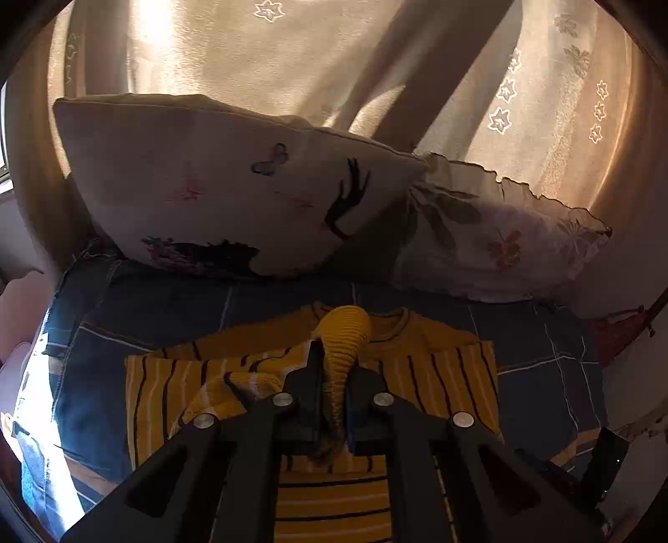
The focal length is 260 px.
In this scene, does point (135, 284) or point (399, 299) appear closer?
point (135, 284)

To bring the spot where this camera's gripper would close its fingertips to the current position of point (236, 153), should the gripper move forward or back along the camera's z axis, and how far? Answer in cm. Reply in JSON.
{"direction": "forward", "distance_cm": 3.5}

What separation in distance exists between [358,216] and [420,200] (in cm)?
10.3

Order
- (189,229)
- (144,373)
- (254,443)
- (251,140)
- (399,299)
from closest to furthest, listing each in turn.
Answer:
(254,443)
(251,140)
(189,229)
(144,373)
(399,299)

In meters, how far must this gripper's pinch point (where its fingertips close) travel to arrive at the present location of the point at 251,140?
0.155

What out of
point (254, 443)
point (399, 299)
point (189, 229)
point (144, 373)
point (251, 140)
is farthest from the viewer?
point (399, 299)

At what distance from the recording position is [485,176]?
258 millimetres

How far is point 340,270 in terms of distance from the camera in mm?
402

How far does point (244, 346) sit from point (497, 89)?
46.0 centimetres

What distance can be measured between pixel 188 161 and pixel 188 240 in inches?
3.44

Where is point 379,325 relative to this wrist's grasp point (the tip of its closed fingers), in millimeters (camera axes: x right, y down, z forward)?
(63, 25, 210)

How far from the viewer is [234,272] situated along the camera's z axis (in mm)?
294

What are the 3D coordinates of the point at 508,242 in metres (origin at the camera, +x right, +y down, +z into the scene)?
(0.249, -0.056, 0.299)

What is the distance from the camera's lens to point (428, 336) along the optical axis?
0.336 m

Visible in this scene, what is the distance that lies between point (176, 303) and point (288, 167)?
0.243 metres

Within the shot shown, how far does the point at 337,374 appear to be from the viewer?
96mm

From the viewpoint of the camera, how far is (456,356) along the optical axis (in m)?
0.325

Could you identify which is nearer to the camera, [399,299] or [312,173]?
[312,173]

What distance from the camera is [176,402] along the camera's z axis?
22.3cm

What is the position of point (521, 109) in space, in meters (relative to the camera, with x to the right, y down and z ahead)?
(0.255, -0.232, 0.214)

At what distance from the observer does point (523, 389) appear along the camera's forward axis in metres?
0.315

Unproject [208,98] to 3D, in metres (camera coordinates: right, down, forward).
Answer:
(-0.098, -0.144, 0.146)

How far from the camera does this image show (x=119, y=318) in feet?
0.842

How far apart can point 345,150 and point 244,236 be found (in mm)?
121

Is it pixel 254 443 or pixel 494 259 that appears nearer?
pixel 254 443

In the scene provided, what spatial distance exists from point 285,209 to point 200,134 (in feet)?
0.315

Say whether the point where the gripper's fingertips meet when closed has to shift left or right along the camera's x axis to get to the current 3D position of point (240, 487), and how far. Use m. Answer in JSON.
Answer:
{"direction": "left", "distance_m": 0.021}
